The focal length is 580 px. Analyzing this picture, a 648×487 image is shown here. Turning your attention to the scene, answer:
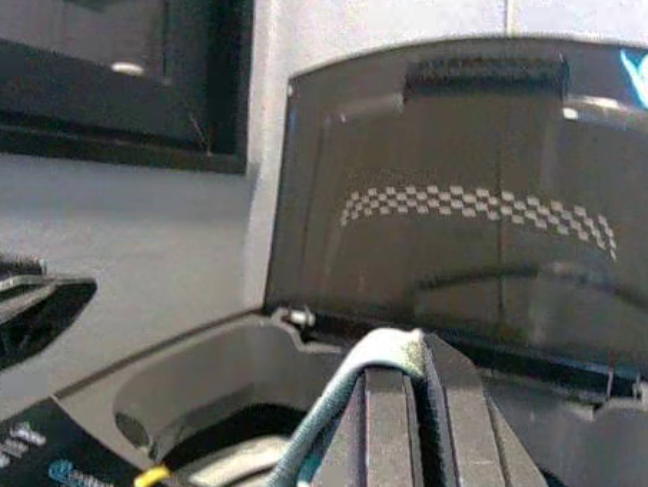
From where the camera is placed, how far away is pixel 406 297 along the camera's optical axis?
0.574m

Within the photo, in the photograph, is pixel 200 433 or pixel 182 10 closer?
pixel 200 433

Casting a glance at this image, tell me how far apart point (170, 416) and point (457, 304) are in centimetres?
28.1

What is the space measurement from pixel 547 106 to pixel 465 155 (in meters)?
0.082

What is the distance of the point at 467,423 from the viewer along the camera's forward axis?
3.10 inches

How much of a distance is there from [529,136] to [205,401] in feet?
1.257

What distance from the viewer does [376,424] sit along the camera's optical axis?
0.078m

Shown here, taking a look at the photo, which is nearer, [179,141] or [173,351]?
[173,351]

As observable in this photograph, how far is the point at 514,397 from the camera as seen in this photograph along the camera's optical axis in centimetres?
49.3

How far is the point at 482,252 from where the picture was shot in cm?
53.7

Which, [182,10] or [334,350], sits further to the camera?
[182,10]

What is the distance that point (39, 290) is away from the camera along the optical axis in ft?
0.626

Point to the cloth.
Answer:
(311, 466)

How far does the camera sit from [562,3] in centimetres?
66.3

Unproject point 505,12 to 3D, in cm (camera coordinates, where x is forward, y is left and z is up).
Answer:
(69.7, -21.7, 27.5)

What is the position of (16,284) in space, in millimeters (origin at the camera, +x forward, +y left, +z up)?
(187, 98, -13)

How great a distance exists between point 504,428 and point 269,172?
798 millimetres

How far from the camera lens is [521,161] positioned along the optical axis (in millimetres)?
517
